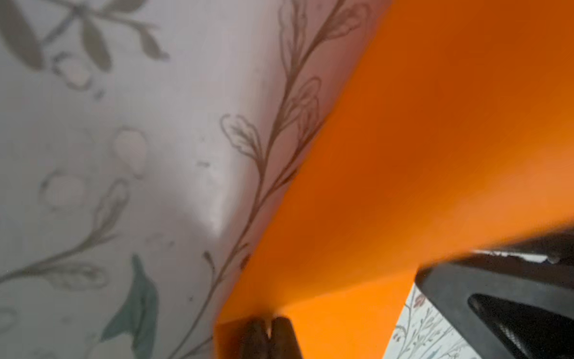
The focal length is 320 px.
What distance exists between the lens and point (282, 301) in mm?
93

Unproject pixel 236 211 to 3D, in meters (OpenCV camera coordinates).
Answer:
(-0.012, 0.006, 0.074)

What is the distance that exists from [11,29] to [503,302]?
14.6 centimetres

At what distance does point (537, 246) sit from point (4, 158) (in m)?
0.15

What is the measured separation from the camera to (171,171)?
6.0 cm

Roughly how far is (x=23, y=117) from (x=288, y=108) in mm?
46

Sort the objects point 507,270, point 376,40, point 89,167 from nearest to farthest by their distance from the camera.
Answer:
point 89,167
point 376,40
point 507,270

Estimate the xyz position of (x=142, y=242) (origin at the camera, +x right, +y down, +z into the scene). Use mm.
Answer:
(-29, 11, 64)

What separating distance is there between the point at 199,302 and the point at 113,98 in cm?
5.1

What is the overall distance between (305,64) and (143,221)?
4.4cm

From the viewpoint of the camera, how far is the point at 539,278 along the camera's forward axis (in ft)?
0.33

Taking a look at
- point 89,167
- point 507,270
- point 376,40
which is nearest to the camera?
point 89,167

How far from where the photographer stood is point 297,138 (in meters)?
0.07

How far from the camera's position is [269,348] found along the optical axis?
0.272ft

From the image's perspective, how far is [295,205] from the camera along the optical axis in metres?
0.08

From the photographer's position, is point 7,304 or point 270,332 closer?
point 7,304

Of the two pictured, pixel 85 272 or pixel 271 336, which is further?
pixel 271 336

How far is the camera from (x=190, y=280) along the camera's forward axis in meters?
0.08

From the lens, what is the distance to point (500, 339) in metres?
0.11

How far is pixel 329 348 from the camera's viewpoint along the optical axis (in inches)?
5.11

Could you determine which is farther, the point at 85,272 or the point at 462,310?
the point at 462,310

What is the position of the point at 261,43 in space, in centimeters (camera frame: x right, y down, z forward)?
(-0.5, -2.4, 5.9)
